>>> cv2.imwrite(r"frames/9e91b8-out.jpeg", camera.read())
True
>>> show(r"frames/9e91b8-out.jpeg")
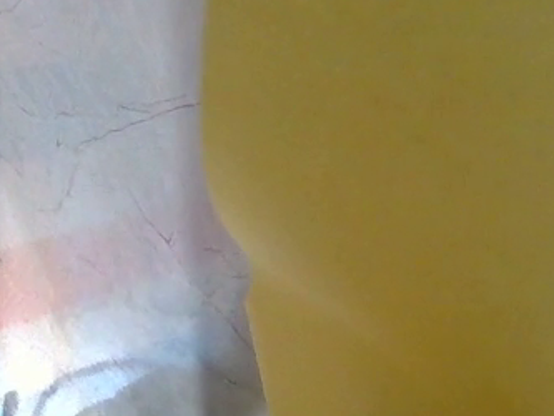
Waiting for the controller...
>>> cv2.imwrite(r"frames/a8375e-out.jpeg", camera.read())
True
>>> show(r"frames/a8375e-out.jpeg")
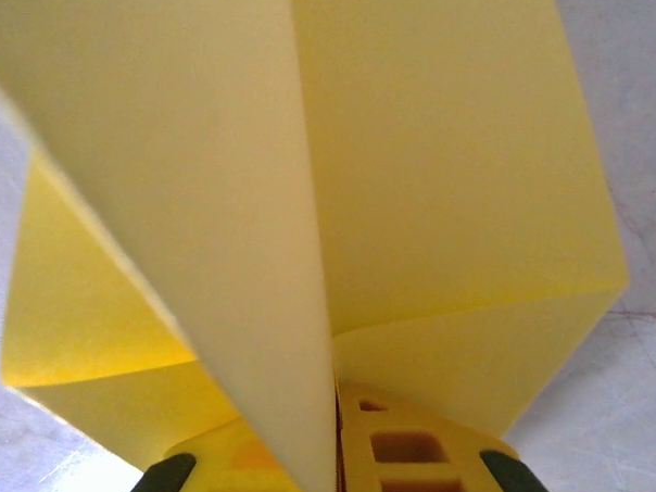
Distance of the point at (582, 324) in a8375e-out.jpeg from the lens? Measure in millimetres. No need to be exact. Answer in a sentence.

The photo places the point at (582, 324) in a8375e-out.jpeg at a depth of 72 millimetres.

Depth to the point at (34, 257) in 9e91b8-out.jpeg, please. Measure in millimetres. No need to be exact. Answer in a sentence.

Looking through the camera, the point at (34, 257) in 9e91b8-out.jpeg is about 207 millimetres away.

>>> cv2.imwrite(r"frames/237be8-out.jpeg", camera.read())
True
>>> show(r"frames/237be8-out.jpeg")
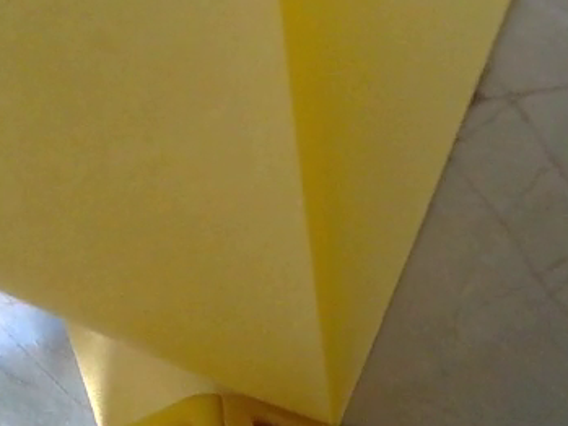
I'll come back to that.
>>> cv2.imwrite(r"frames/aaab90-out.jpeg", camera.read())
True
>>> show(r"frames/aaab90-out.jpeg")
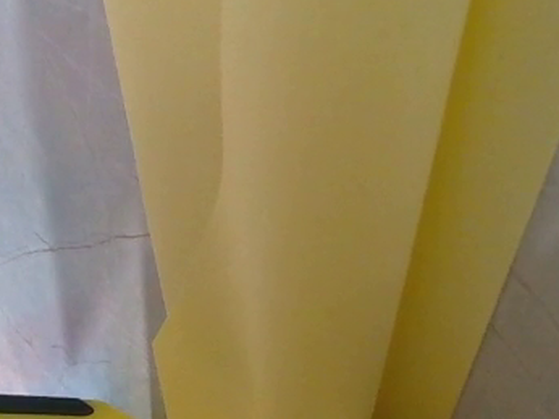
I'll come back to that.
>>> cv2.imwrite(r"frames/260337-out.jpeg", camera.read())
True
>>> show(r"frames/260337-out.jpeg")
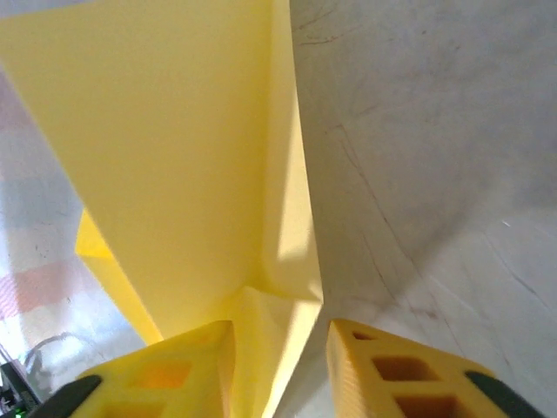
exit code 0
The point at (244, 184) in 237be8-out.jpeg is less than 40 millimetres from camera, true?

no

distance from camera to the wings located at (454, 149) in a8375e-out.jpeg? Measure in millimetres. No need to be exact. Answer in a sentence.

The camera sees the wings located at (454, 149) in a8375e-out.jpeg at a depth of 66 millimetres.

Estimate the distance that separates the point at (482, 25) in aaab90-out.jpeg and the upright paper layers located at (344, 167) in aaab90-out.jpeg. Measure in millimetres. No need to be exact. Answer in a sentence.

In the real scene, the point at (482, 25) in aaab90-out.jpeg and the upright paper layers located at (344, 167) in aaab90-out.jpeg are separated by 22 millimetres, point to point.

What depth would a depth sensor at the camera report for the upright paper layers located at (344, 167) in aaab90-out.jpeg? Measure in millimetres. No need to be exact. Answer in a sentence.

The camera sees the upright paper layers located at (344, 167) in aaab90-out.jpeg at a depth of 77 millimetres.

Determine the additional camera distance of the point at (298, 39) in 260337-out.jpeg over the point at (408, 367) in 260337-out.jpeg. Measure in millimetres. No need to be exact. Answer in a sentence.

The extra depth of the point at (298, 39) in 260337-out.jpeg over the point at (408, 367) in 260337-out.jpeg is 29 millimetres.

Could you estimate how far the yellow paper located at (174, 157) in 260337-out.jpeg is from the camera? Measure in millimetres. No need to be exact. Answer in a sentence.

The camera is separated from the yellow paper located at (174, 157) in 260337-out.jpeg by 92 millimetres.

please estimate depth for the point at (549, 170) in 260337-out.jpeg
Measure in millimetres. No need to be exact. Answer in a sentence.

The scene depth at the point at (549, 170) in 260337-out.jpeg is 72 millimetres.

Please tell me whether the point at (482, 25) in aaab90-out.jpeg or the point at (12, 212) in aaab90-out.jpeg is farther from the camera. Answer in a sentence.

Comparing how far the point at (482, 25) in aaab90-out.jpeg and the point at (12, 212) in aaab90-out.jpeg are from the camera, the farther is the point at (12, 212) in aaab90-out.jpeg.

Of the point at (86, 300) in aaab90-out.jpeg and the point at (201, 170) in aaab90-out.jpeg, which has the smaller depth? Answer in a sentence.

For the point at (86, 300) in aaab90-out.jpeg versus the point at (201, 170) in aaab90-out.jpeg, closer to the camera is the point at (201, 170) in aaab90-out.jpeg.

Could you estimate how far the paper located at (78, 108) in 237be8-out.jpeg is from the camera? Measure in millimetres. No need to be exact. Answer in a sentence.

The z-distance from the camera to the paper located at (78, 108) in 237be8-out.jpeg is 81 millimetres.

